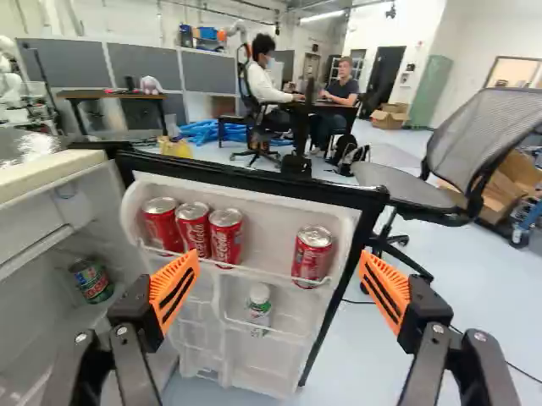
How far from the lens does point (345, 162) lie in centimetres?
253.2

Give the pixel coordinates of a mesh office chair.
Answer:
(484, 140)

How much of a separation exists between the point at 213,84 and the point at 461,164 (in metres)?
3.56

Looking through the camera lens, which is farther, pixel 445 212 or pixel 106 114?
pixel 106 114

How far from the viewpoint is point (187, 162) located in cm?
34.2

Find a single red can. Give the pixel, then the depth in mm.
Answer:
(313, 255), 312 mm

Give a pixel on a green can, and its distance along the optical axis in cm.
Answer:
(91,281), 47.4 cm

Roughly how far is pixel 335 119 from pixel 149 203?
277.4 centimetres

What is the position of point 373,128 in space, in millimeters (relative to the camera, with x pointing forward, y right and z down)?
(5573, 2596, -2261)

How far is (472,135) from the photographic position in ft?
3.07

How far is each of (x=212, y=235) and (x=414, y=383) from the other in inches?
12.04

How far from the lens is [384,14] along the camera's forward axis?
5457mm

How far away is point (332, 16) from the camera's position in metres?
6.24

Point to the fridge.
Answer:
(34, 292)

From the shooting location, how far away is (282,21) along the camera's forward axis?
6.43m

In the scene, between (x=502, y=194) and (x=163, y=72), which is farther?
(x=163, y=72)

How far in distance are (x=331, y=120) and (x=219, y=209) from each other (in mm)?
2698

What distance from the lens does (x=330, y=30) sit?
21.138 ft

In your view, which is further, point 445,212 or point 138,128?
point 138,128

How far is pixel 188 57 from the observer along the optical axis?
9.551 feet

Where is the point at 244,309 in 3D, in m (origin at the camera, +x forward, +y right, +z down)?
(0.456, -0.080, 0.224)

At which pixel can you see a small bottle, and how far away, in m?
(258, 308), 0.417 m
